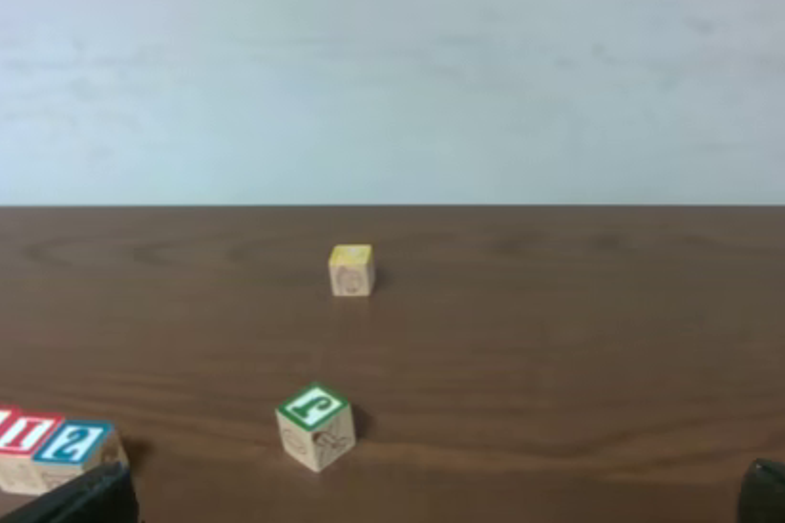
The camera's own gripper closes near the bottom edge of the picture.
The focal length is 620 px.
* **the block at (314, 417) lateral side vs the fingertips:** left
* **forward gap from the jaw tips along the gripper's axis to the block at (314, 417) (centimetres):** 19.8
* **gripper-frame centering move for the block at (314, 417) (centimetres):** left 6.3 / down 13.0
